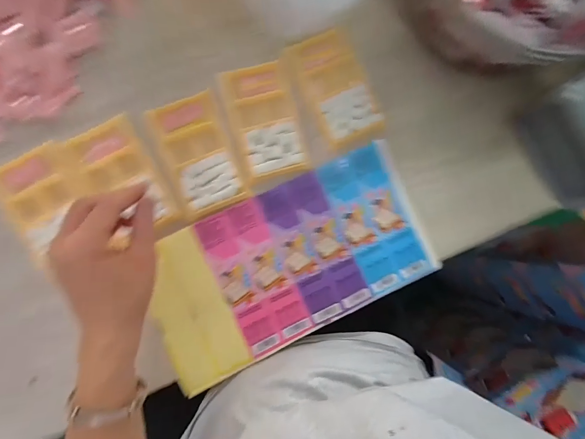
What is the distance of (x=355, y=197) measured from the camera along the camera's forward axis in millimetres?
387

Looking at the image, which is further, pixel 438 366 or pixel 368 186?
pixel 438 366

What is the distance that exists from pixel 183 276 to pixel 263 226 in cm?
10.7

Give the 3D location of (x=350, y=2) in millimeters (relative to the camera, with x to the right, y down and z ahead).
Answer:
(68, -253, 368)

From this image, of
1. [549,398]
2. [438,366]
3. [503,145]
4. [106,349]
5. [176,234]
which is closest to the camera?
[106,349]

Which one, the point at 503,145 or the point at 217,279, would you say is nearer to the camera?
the point at 217,279

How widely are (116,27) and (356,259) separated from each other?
1.320 ft

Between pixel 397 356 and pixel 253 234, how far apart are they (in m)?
0.23

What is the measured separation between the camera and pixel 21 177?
0.34 m

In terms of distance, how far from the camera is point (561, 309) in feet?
2.02

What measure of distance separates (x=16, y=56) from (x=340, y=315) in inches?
18.01

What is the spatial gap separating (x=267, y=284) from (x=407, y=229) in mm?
182

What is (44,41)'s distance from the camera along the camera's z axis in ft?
1.15

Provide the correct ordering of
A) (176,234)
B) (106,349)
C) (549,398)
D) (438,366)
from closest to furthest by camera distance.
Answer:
1. (106,349)
2. (176,234)
3. (549,398)
4. (438,366)

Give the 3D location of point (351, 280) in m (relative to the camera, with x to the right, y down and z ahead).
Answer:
(0.072, 0.074, 0.381)

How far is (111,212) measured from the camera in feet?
0.85

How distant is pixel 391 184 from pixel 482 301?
2.351 feet

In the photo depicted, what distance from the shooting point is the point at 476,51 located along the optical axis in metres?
0.35

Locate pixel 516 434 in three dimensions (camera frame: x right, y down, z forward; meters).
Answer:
(0.158, 0.152, 0.223)

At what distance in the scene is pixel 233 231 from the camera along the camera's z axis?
37.2cm

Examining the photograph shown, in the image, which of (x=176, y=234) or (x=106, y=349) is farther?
(x=176, y=234)

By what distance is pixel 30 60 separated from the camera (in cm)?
34.4

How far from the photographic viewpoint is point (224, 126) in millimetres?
368
